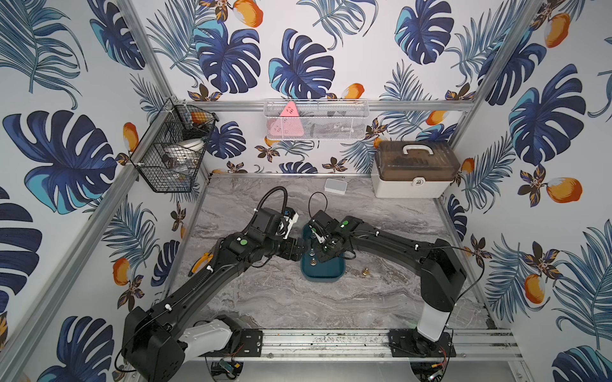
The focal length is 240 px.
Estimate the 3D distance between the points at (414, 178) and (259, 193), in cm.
71.6
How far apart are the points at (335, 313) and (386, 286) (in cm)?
21.4
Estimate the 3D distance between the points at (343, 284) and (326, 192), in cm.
45.7
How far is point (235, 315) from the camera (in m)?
0.819
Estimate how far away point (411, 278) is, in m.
0.903
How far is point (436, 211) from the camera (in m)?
1.102
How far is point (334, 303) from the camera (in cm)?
84.2
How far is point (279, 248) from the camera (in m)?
0.668
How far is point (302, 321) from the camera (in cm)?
80.8
